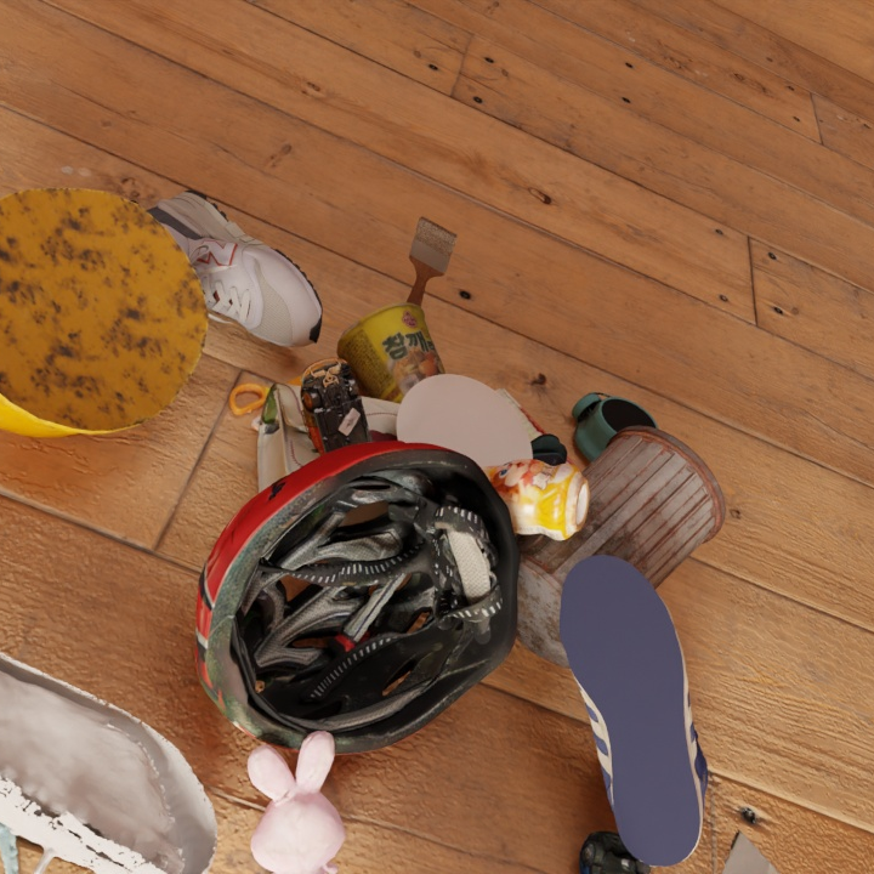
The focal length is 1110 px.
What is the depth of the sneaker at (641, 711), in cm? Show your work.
Edges: (594, 555), (683, 861)
True span parallel to the image plane: about 25.6 cm
Span in pixels = sqrt((683 - 594)^2 + (861 - 555)^2) = 319 px
Distance = focal length * true span / span in pixels = 1110 * 25.6 / 319 = 89.1 cm
